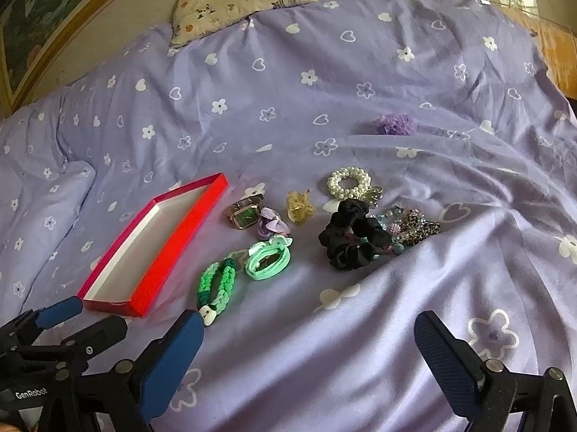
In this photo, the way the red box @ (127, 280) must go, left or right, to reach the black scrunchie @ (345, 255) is right.
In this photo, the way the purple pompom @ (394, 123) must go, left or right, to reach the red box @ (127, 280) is left.
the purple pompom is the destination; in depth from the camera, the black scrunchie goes farther
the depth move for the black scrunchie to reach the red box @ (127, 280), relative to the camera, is farther
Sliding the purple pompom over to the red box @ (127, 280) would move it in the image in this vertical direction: down.
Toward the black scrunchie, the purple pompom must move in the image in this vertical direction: down.
